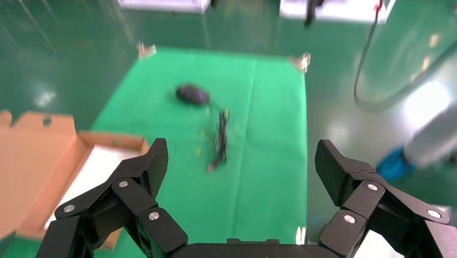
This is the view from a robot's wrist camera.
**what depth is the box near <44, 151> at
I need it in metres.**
Roughly 0.546 metres.

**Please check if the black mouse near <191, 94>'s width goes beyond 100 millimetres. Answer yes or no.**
No.

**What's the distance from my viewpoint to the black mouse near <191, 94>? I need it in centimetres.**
Roughly 65.7 centimetres.

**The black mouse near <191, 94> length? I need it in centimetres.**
Roughly 9.7 centimetres.

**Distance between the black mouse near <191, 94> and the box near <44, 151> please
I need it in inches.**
Roughly 14.8 inches.

